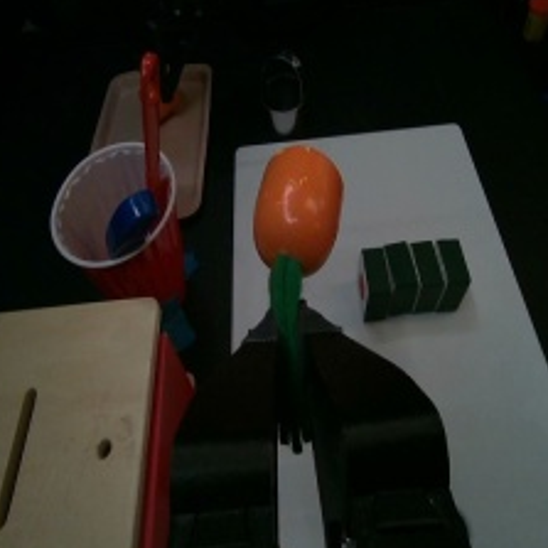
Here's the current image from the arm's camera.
Operator: What depth would a depth sensor at the camera report for the surface at (143, 202), in cm? Round it. Return JSON.
Robot: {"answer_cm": 23}
Operator: Estimate the camera's range to the surface at (450, 97). Give it in cm. Round it. Return JSON.
Robot: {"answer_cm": 48}
Operator: Please estimate how far the surface at (23, 450) lies from the surface at (160, 418). Give it in cm. Round it. Return JSON.
Robot: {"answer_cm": 8}
Operator: Is the surface at (97, 320) further away from the camera than the surface at (168, 207)? Return JSON.
Robot: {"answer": false}
Operator: what is distance between the surface at (77, 254) and the surface at (143, 202)
Give it in cm. Round it. Return JSON.
Robot: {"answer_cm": 11}
Operator: between the surface at (23, 450) and the surface at (77, 254) which is further from camera
Return JSON.
Robot: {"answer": "surface at (77, 254)"}
Operator: Under 50 centimetres from the camera, the surface at (160, 418)? Return JSON.
Robot: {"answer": true}
